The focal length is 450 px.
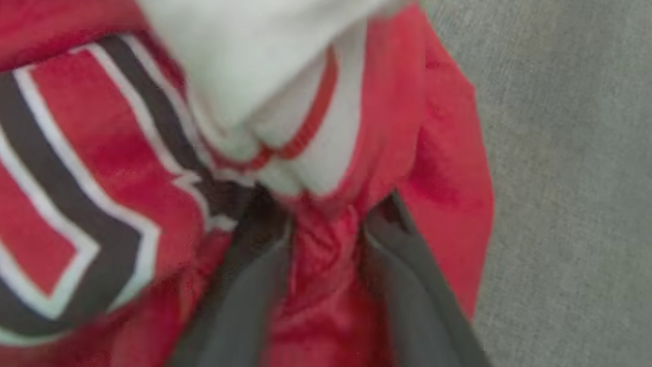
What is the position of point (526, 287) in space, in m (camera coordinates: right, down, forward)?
(0.063, 0.032, 0.145)

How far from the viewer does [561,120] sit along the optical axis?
16.8 centimetres

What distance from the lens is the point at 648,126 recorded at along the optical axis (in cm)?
18.9

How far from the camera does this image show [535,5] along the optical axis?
0.576 feet

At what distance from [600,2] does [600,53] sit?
1.03 inches

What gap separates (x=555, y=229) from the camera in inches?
6.09

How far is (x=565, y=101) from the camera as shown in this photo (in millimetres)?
171

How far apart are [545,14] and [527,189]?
7.7 centimetres

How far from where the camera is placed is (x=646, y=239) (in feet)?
0.569

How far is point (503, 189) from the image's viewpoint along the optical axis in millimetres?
150

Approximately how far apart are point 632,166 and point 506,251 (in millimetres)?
79

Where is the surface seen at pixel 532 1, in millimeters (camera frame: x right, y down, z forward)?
(84, -74, 176)

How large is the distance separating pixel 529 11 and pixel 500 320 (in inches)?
4.67

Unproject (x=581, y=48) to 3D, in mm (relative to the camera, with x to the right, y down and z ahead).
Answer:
(106, -56, 182)

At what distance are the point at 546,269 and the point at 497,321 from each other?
0.027 m

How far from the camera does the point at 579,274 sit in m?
0.155

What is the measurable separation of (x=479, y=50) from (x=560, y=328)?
0.096m

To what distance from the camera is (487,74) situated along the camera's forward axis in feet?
0.518
